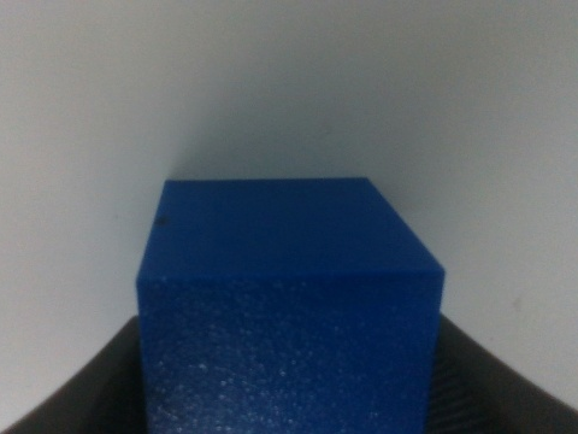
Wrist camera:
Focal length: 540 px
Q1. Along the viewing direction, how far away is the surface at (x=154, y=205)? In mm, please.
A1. 135 mm

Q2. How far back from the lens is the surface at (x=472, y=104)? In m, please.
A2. 0.136 m

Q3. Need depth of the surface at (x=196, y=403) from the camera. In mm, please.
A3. 95 mm

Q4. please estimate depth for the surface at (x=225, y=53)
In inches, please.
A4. 4.9 in

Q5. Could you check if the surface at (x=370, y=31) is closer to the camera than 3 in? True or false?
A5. false

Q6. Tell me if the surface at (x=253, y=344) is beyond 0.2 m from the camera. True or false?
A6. false

